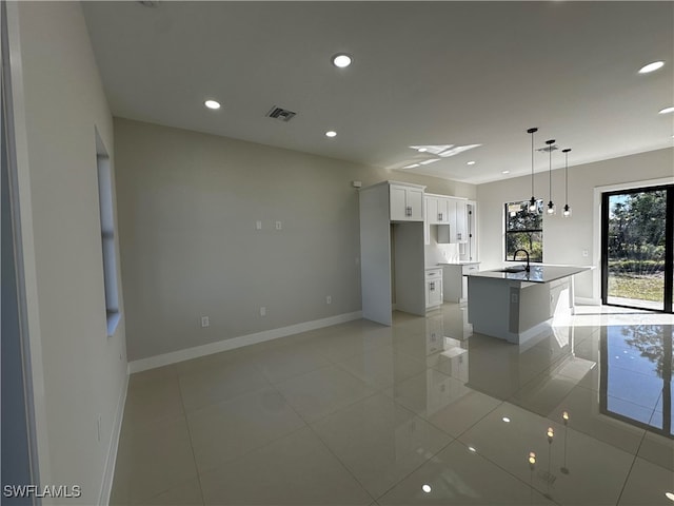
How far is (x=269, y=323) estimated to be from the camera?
4.14 metres

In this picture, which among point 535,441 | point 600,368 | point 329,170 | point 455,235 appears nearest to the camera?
point 535,441

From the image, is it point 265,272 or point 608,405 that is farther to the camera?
point 265,272

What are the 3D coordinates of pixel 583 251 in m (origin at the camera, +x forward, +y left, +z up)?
(5.74, -5.16, 0.03)

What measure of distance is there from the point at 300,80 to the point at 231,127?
4.43 feet

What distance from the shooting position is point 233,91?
2.68m

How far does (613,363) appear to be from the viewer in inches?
121

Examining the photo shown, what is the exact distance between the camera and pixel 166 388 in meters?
2.82

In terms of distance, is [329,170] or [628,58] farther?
[329,170]

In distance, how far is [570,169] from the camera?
19.1 feet

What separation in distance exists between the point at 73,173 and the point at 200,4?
1.28 m

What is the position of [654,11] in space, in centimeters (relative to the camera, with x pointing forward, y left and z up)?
(186, -215, 164)

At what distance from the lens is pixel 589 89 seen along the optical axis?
2795 mm

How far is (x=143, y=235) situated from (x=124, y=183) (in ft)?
1.98

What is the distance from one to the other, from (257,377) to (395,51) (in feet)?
11.0

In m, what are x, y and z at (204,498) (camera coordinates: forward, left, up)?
(1.59, 0.77, -1.42)

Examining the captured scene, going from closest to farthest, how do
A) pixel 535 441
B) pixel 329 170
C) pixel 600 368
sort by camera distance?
pixel 535 441 → pixel 600 368 → pixel 329 170

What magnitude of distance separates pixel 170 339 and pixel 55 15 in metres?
3.13

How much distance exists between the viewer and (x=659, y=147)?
15.6 ft

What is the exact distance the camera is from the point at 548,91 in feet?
9.20

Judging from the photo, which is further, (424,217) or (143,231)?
(424,217)

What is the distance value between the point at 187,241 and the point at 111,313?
115 cm

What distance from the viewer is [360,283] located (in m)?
5.17
